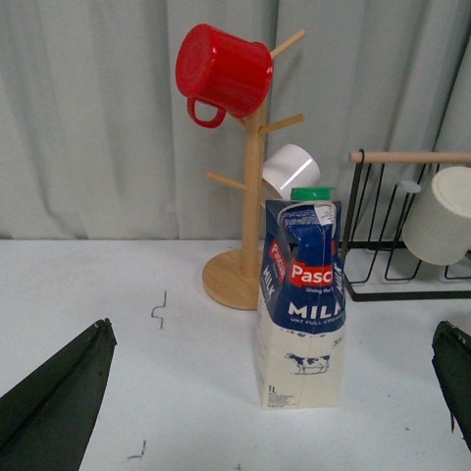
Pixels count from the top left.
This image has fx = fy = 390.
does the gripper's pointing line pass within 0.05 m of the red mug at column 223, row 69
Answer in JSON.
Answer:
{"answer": true}
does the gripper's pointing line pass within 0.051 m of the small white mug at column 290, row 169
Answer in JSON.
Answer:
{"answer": false}
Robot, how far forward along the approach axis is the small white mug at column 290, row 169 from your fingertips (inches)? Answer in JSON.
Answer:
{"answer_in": 14.7}
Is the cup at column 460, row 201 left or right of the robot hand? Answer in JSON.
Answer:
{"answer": "right"}
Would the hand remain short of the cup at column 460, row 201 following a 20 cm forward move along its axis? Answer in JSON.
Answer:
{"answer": true}
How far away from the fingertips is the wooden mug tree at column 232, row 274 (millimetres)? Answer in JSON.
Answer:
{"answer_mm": 430}
